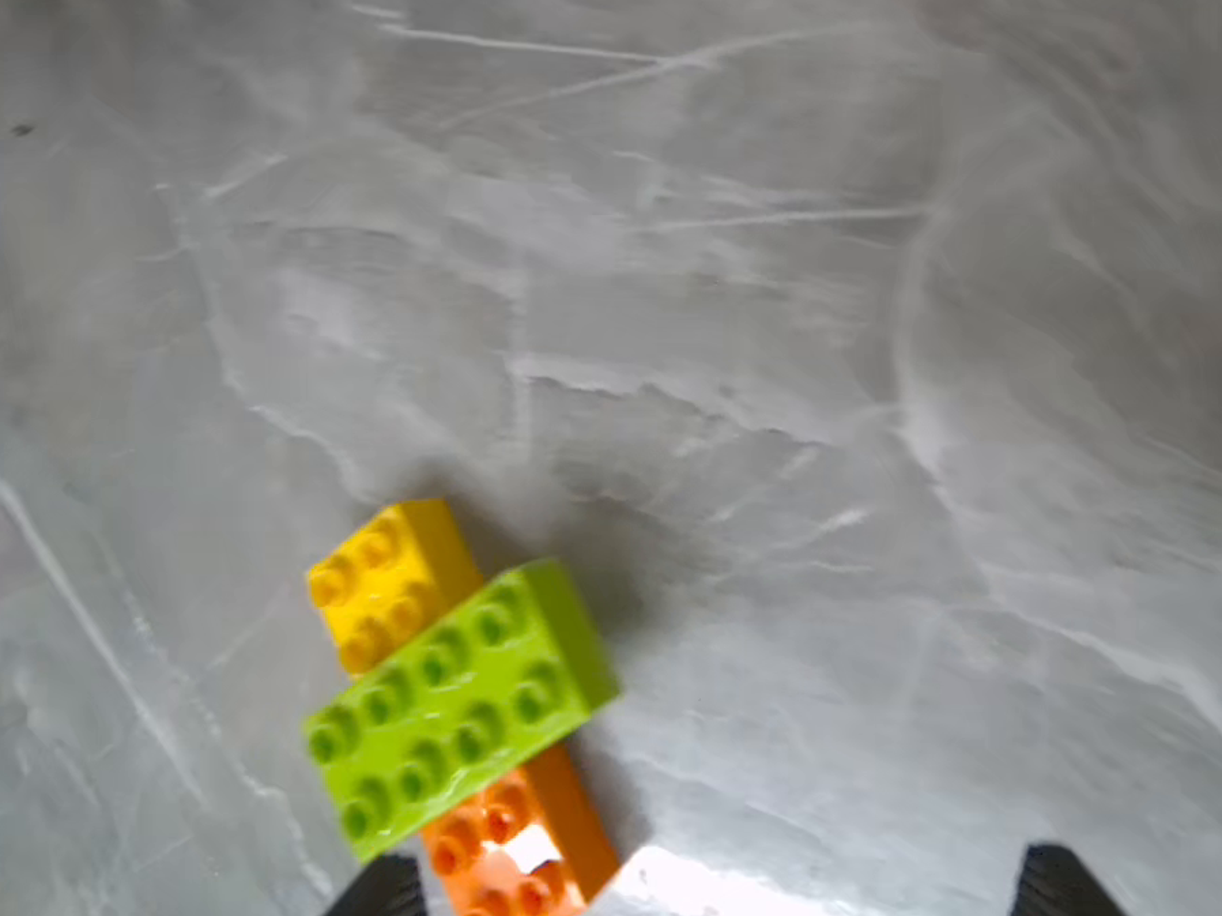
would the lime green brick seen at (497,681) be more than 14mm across Yes.
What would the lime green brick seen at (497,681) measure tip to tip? 67mm.
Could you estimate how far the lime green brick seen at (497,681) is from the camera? 188mm.
